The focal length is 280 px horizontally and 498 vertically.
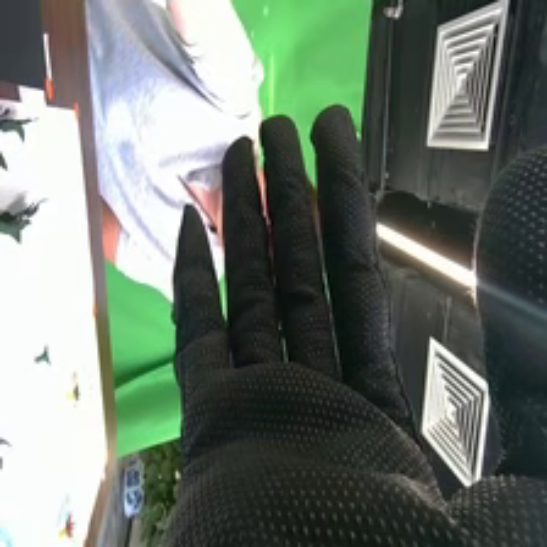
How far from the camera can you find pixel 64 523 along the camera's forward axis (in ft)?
0.934

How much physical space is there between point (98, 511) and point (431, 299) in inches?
93.96

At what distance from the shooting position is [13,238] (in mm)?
217

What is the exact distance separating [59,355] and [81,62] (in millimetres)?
210

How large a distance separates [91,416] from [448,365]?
231.3 centimetres

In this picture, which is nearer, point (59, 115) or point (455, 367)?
point (59, 115)

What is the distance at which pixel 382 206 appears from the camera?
2.927 metres

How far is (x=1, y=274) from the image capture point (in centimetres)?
20.7

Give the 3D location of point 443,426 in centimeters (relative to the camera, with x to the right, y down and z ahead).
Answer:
(127.6, 66.5, 209.1)

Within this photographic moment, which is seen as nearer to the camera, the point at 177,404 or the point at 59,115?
the point at 59,115

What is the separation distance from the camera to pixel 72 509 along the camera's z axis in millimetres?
299

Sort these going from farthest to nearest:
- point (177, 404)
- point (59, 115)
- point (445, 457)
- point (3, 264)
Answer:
point (445, 457), point (177, 404), point (59, 115), point (3, 264)

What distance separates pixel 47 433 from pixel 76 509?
83mm

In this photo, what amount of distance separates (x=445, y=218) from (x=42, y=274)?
2609mm

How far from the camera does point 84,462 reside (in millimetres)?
334

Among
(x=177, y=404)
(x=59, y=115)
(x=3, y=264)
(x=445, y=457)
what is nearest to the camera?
(x=3, y=264)

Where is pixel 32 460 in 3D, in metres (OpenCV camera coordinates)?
(-0.212, 0.093, 0.238)

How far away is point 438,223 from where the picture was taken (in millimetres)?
2342

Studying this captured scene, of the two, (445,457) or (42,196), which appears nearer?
(42,196)

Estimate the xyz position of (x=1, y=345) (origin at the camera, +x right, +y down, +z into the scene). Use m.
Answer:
(-0.206, 0.031, 0.205)

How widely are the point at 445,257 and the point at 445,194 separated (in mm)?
319

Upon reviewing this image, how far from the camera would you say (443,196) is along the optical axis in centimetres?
216.3

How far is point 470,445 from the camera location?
1.892 m
